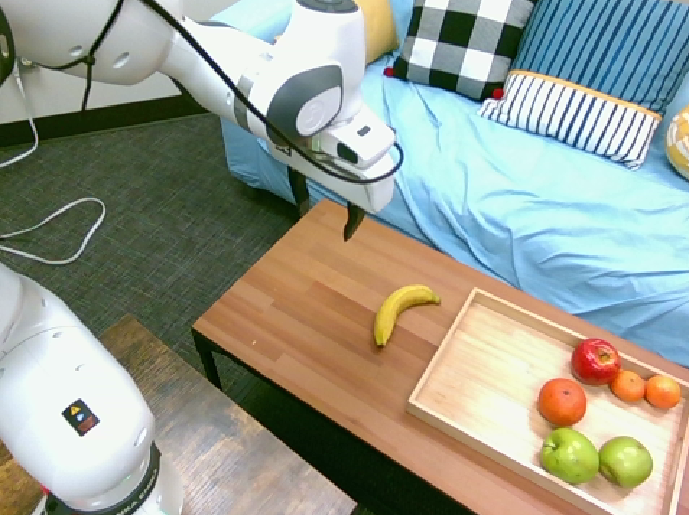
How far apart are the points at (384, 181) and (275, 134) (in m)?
0.18
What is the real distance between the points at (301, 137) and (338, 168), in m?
0.15
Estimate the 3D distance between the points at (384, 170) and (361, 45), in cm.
15.9
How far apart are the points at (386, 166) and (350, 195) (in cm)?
8.5
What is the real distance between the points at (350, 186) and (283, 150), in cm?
12.3
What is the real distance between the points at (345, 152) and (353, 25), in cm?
15.3
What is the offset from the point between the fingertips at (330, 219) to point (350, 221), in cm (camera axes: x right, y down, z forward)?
2.8, 0.4, -5.6
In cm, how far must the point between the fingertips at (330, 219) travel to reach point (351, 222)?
6.4
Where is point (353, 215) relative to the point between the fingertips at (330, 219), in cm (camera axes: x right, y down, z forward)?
3.1, -0.4, -6.9
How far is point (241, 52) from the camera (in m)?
0.63
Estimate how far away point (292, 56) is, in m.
0.61
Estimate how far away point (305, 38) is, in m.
0.61
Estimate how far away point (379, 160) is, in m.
0.73
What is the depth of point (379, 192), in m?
0.74
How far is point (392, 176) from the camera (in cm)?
75.4
